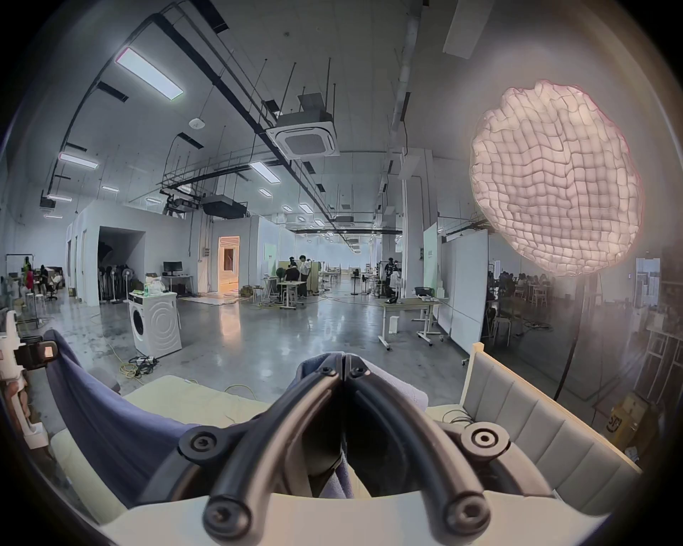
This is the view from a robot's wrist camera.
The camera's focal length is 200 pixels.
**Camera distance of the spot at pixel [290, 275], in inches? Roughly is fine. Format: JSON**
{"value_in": 250}

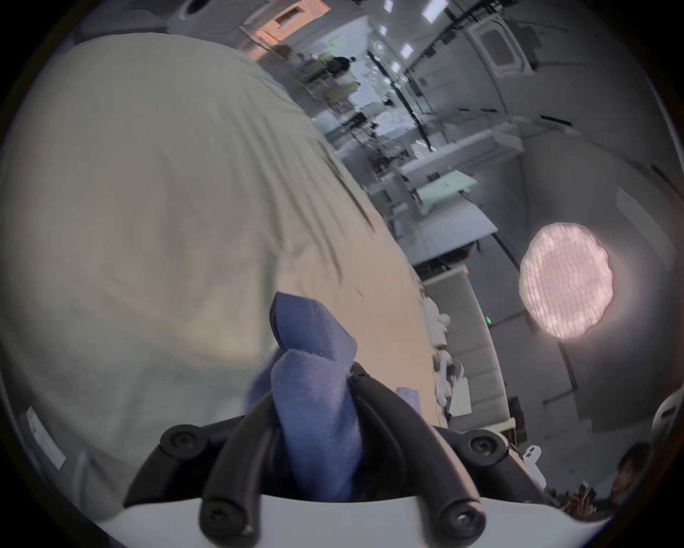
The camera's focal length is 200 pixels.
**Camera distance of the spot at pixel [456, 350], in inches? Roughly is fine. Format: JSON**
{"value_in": 42}

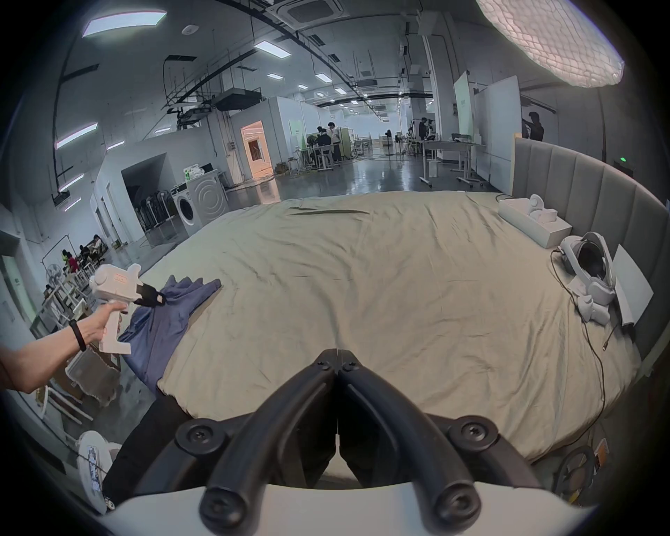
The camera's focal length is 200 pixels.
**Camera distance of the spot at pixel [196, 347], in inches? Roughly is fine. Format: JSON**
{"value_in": 13}

